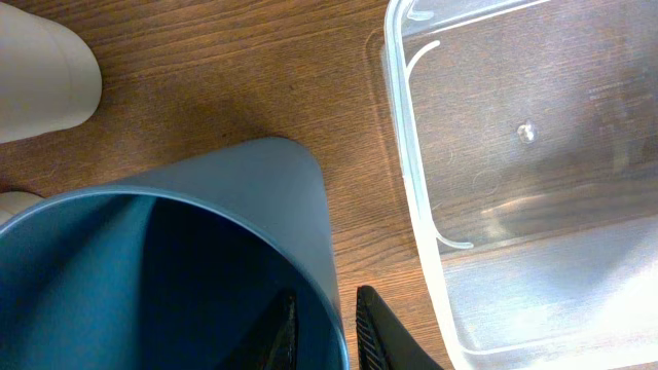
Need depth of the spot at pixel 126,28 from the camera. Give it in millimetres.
212 millimetres
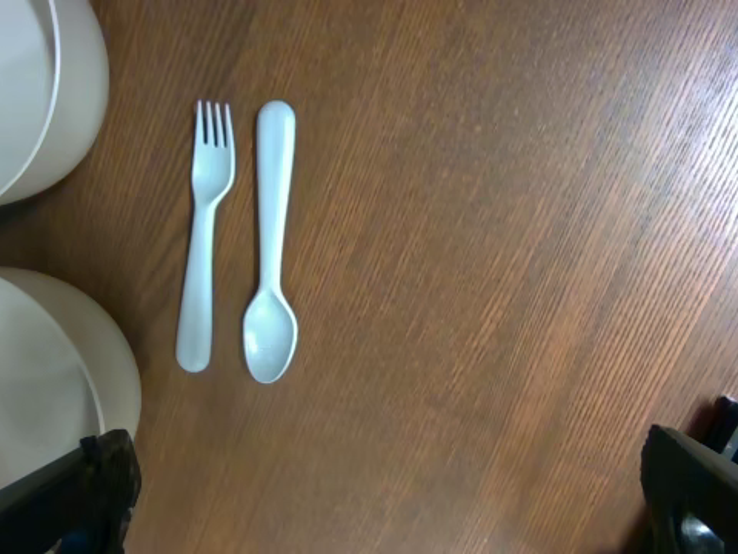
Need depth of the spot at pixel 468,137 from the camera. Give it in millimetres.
271 millimetres
